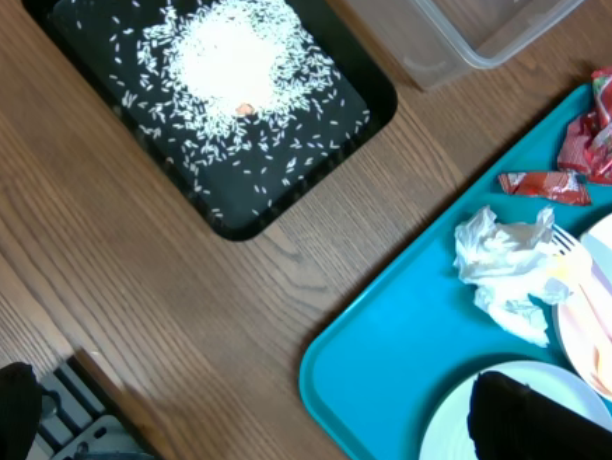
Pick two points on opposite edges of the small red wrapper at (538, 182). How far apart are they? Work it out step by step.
Physical size ~ 8.0 cm
Edge pixels: (499, 176), (587, 191)
Size in the image = sqrt((587 - 499)**2 + (191 - 176)**2) = 89 px
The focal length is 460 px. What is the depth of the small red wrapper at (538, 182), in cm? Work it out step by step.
Distance from the camera = focal length * physical size / size in the image = 460 * 8.0 / 89 = 41.3 cm
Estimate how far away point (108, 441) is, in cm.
36.2
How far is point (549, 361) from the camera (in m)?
0.413
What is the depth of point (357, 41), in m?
0.378
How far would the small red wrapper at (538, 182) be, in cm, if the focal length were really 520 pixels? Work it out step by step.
Distance from the camera = focal length * physical size / size in the image = 520 * 8.0 / 89 = 46.7 cm
